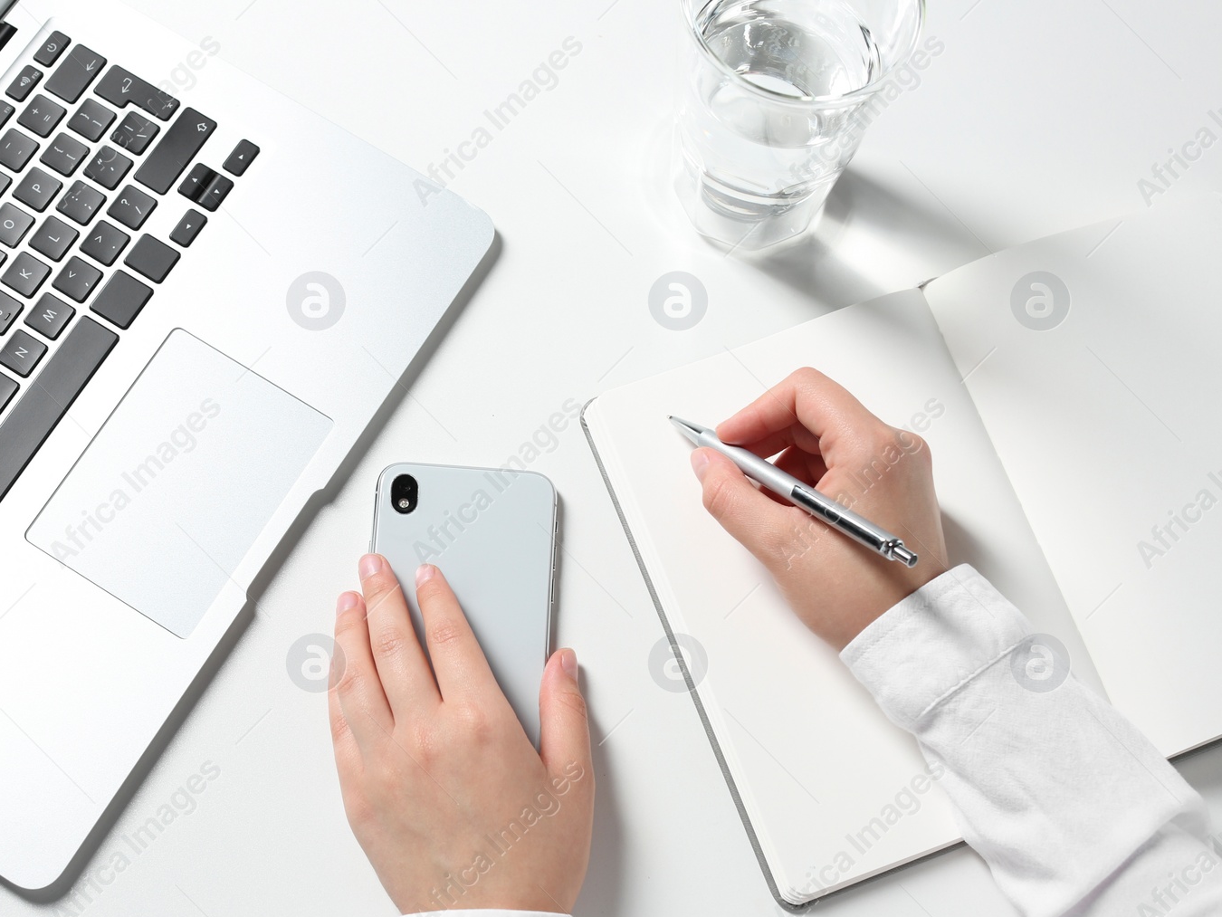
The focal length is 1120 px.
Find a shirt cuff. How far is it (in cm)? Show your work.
Location: (934, 644)
Edge pixels: (866, 688), (1005, 598)
Size in pixels = sqrt((1005 - 866)^2 + (688 - 598)^2) = 166 px
Real size ≈ 6.5 cm
Distance from the camera = focal length * real size / size in pixels = 1120 * 6.5 / 166 = 43.9 cm
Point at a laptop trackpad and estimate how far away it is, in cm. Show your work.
Location: (179, 482)
Edge pixels: (99, 584), (261, 378)
Size in pixels = sqrt((261 - 99)^2 + (584 - 378)^2) = 262 px
Real size ≈ 10.7 cm
Distance from the camera = focal length * real size / size in pixels = 1120 * 10.7 / 262 = 45.7 cm
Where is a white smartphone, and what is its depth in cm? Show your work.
Location: (480, 559)
Edge pixels: (422, 463), (538, 741)
Size in pixels = sqrt((538 - 422)^2 + (741 - 463)^2) = 301 px
Real size ≈ 12.8 cm
Distance from the camera = focal length * real size / size in pixels = 1120 * 12.8 / 301 = 47.6 cm
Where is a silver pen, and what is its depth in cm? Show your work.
Location: (799, 494)
Edge pixels: (669, 419), (918, 560)
Size in pixels = sqrt((918 - 669)^2 + (560 - 419)^2) = 286 px
Real size ≈ 11.3 cm
Distance from the camera = focal length * real size / size in pixels = 1120 * 11.3 / 286 = 44.3 cm
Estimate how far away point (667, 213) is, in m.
0.518
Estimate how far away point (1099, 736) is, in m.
0.432
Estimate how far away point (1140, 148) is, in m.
0.533
